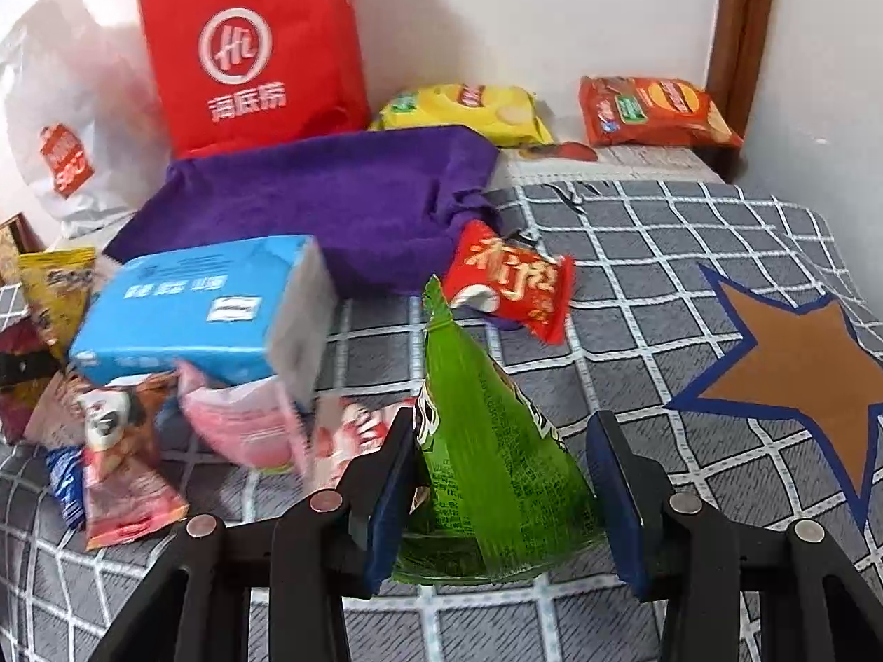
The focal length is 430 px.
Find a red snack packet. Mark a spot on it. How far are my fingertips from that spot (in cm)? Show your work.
Where the fingertips would meet: at (510, 429), depth ≈ 12.9 cm
Red snack packet: at (511, 283), depth ≈ 21.9 cm
Ahead = object depth - fingertip depth = 21.9 - 12.9 = 9.0 cm
Right of the fingertips ≈ 0.2 cm
Down from the fingertips ≈ -5.0 cm
Distance = √(ahead² + right² + down²) = √(9.0² + 0.2² + (-5.0)²) = 10.3 cm
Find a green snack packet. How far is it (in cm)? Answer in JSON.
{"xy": [483, 448], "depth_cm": 9.2}
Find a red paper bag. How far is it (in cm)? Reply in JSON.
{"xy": [260, 43], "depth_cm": 31.2}
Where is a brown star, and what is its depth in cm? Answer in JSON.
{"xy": [798, 371], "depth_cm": 20.7}
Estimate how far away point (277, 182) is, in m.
0.375
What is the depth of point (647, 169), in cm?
40.6
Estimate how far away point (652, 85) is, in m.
0.461
